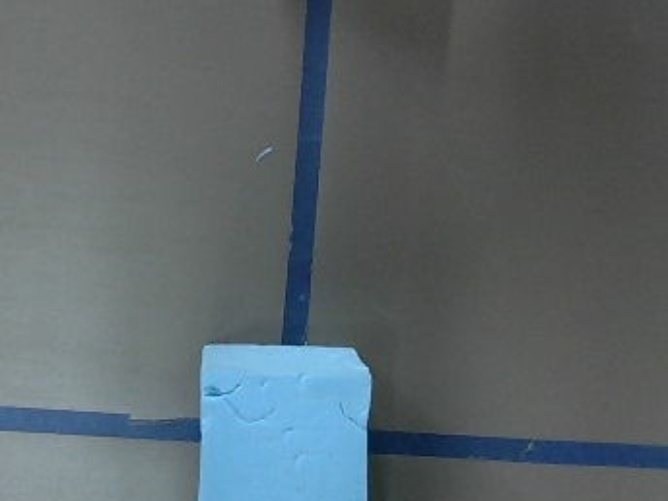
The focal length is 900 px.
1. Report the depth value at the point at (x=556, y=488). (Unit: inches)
Estimated at 14.8 in.
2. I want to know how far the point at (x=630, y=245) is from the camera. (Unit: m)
I'd estimate 0.372 m.
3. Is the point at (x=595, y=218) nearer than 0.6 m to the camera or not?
yes
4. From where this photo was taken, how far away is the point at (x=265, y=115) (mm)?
Close to 354 mm.
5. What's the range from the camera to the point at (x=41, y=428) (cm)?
Around 35.4 cm.
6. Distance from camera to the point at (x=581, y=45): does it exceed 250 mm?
yes
